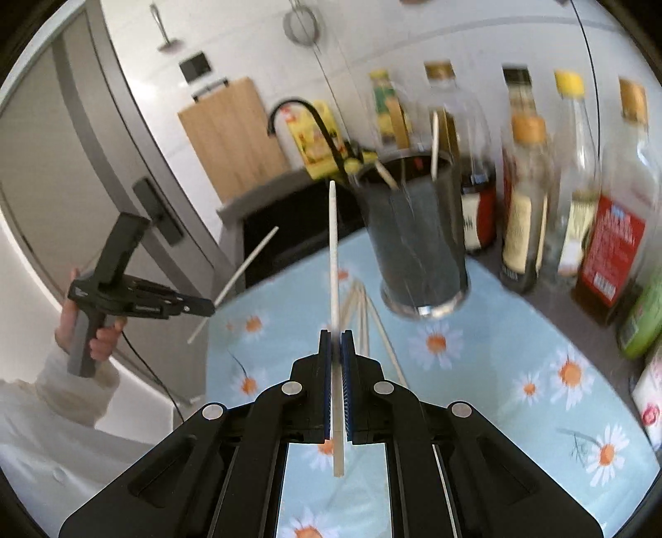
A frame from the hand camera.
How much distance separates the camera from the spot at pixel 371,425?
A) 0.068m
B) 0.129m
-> A) 0.068m
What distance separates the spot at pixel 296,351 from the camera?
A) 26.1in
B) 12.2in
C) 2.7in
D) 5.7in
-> B) 12.2in
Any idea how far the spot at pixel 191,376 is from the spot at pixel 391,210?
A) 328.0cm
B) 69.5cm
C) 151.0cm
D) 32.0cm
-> C) 151.0cm
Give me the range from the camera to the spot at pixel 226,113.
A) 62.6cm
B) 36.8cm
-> A) 62.6cm
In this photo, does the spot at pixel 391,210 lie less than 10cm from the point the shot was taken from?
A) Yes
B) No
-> B) No
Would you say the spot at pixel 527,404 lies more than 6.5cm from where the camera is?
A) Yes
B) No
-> A) Yes
